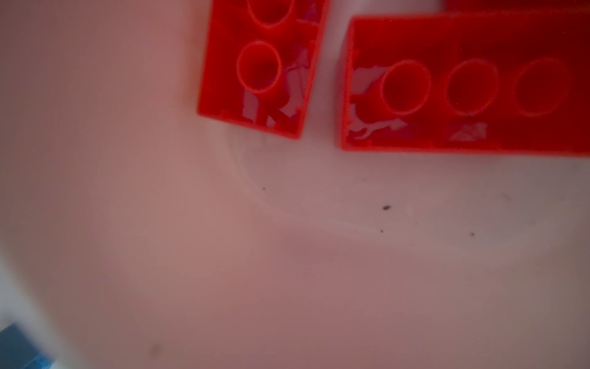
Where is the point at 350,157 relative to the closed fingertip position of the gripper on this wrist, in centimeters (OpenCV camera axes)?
(2.7, -6.0, -1.3)

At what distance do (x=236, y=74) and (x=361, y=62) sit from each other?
0.044 m

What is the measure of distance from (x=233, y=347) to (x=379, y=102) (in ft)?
0.271

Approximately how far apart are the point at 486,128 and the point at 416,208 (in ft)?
0.108

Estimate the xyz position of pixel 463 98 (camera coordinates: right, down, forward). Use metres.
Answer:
(0.055, -0.024, 0.063)

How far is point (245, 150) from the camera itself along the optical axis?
87 millimetres

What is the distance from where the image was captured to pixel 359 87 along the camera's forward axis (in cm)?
7.4

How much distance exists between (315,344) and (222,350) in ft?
0.106

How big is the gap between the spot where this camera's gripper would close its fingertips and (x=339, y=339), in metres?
0.035

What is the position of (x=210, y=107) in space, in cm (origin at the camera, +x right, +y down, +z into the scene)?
(-2.5, -2.4, 7.0)

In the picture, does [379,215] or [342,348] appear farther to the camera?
[379,215]

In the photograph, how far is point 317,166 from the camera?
0.084m

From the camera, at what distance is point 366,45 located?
6.6 cm

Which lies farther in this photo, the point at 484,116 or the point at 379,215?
the point at 379,215

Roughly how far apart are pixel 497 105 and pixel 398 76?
1.13 inches

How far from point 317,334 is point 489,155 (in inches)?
3.29

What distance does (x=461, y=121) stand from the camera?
0.064 metres

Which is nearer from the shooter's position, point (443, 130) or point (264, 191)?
point (443, 130)

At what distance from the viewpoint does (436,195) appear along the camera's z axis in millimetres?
80

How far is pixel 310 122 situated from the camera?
7.9 cm

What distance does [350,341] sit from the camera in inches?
2.81

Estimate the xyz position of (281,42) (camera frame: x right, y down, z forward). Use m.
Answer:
(-0.001, -0.043, 0.067)

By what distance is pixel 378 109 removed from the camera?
65 mm
